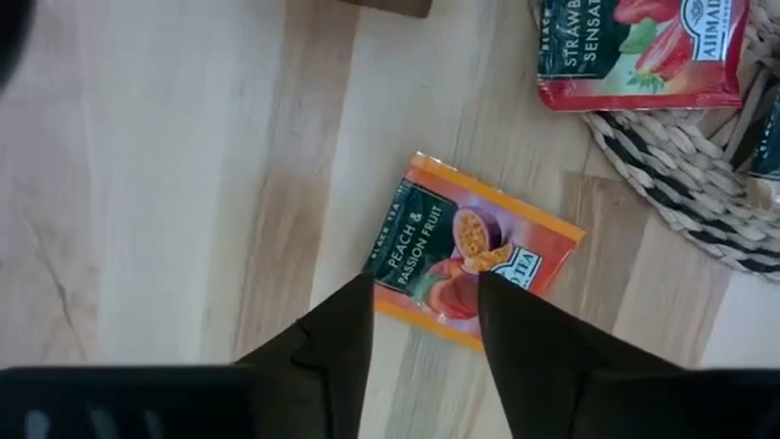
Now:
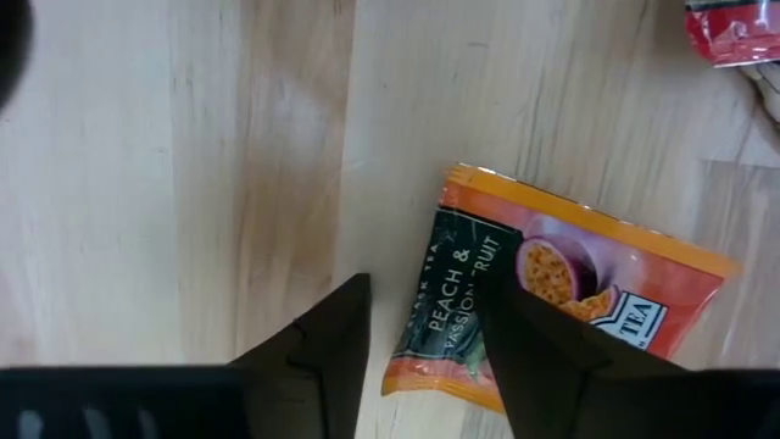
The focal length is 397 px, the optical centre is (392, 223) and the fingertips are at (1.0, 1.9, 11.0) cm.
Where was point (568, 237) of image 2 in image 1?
[485, 208]
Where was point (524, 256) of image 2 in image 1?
[458, 220]
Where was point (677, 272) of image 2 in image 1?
[549, 235]
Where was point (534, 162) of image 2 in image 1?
[460, 162]
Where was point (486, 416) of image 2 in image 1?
[423, 338]
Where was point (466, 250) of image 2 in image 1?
[419, 214]
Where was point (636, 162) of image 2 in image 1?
[523, 167]
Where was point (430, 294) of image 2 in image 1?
[390, 238]
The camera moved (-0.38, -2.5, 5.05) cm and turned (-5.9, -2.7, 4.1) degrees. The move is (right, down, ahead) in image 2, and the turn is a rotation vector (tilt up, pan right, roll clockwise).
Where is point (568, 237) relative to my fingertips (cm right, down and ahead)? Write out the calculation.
Match in image 1: (485, 208)
Lens distortion: small
With the camera's turn undone = (485, 208) rotated by (5.9, 2.7, -4.1) degrees = (503, 159)
Shift in y = 159 − 237 = -78 px
Pixels from centre = 159 − 223 = -64 px
Depth = (focal length × move down − pixels from centre × move ahead) ÷ shift = (397 × (-2.5) − (-64) × 5.05) ÷ (-78) = (-992.5 − (-323.2)) ÷ (-78) = -669.3 ÷ (-78) = 8.6 cm
Right of the camera = (x − centre x) × depth ÷ focal length = (568 − 392) × 8.6 ÷ 397 = 3.8 cm
Down from the camera = (y − centre y) × depth ÷ focal length = (237 − 223) × 8.6 ÷ 397 = 0.3 cm
From the fingertips = (right, down, depth) − fingertips = (3.8, 0.3, 8.6) − (1.0, 1.9, 11.0) = (2.8, -1.6, -2.4) cm
If I closed now, would that point be between the fingertips? no
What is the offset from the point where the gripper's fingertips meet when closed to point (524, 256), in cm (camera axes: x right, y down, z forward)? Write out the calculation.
Match in image 1: (458, 220)
Lens distortion: small
With the camera's turn undone = (458, 220) rotated by (5.9, 2.7, -4.1) degrees = (476, 173)
Shift in y = 173 − 256 = -83 px
Pixels from centre = 173 − 223 = -50 px
Depth = (focal length × move down − pixels from centre × move ahead) ÷ shift = (397 × (-2.5) − (-50) × 5.05) ÷ (-83) = (-992.5 − (-252.5)) ÷ (-83) = -740 ÷ (-83) = 8.9 cm
Right of the camera = (x − centre x) × depth ÷ focal length = (524 − 392) × 8.9 ÷ 397 = 3.0 cm
Down from the camera = (y − centre y) × depth ÷ focal length = (256 − 223) × 8.9 ÷ 397 = 0.7 cm
From the fingertips = (right, down, depth) − fingertips = (3.0, 0.7, 8.9) − (1.0, 1.9, 11.0) = (2.0, -1.2, -2.1) cm
If I closed now, would that point be between the fingertips? maybe
